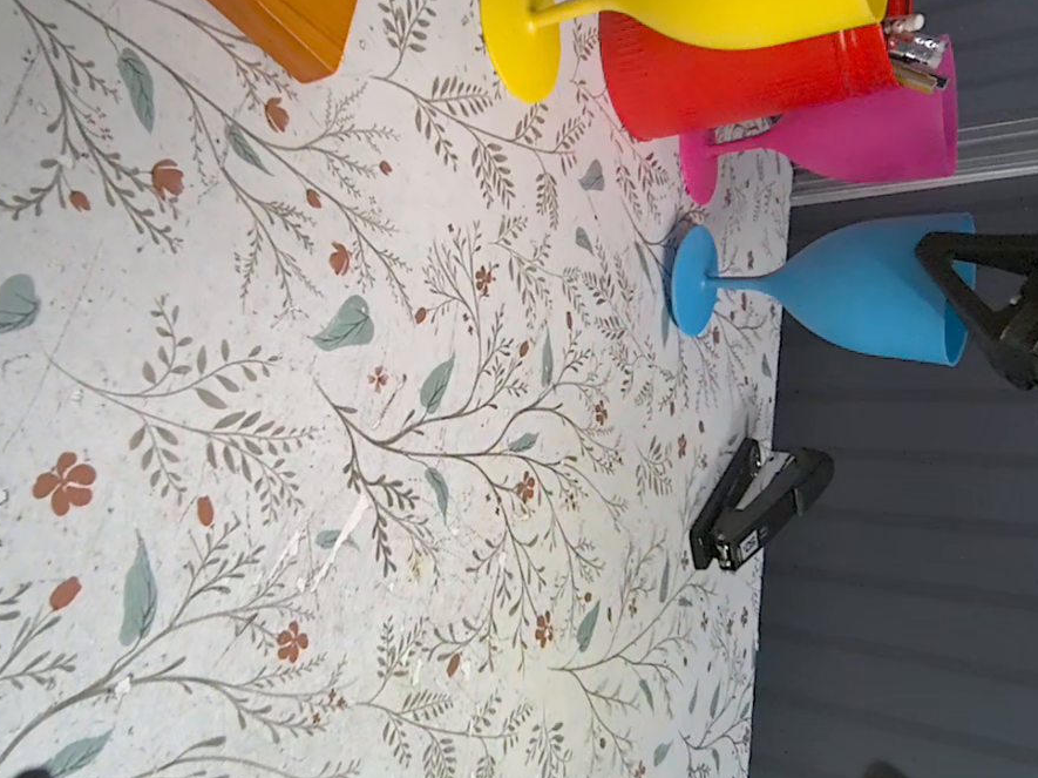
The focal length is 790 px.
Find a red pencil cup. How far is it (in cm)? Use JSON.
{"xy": [682, 89], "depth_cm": 47.4}
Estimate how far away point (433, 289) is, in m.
0.360
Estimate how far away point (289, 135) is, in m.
0.295
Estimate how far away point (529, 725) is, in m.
0.417
